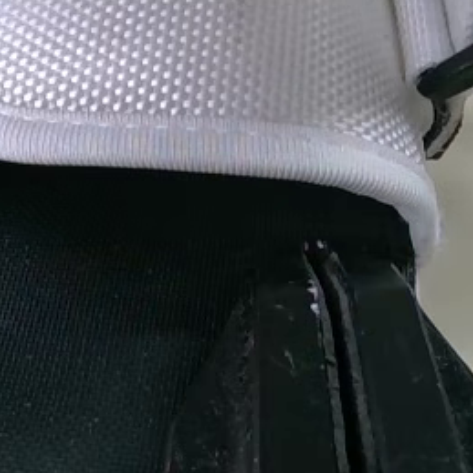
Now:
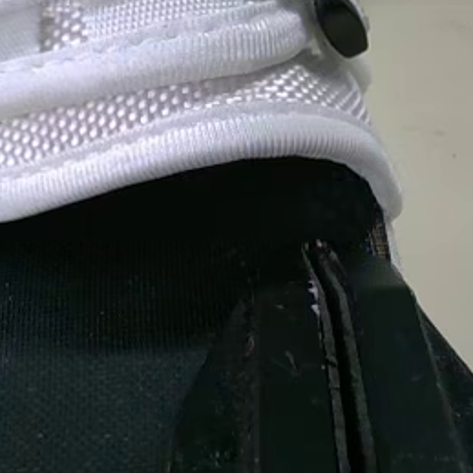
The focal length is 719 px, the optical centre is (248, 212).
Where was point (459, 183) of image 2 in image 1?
out of view
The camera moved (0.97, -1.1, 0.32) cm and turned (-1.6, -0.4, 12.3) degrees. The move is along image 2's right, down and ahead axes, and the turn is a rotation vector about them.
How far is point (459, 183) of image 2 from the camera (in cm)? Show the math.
Match in image 1: out of view, so can't triangulate
Depth ≈ 14.2 cm
